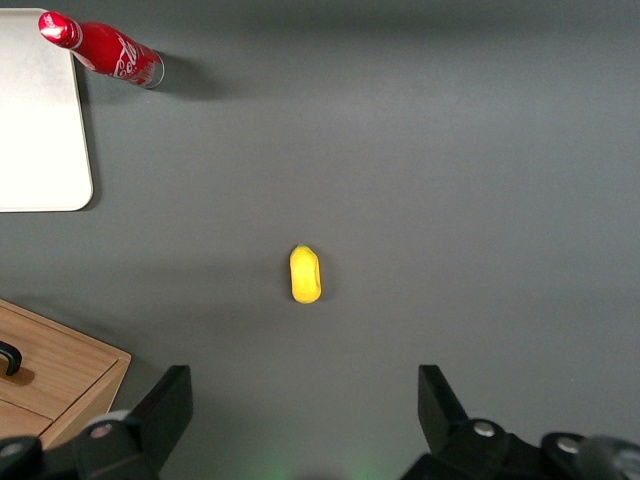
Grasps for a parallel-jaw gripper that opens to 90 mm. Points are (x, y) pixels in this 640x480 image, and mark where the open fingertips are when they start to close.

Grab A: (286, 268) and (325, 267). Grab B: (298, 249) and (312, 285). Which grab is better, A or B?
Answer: A

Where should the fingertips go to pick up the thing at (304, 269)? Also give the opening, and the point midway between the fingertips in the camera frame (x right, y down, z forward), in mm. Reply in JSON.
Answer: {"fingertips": [[285, 274], [326, 273]], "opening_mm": 60, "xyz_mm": [-27, 49, 569]}

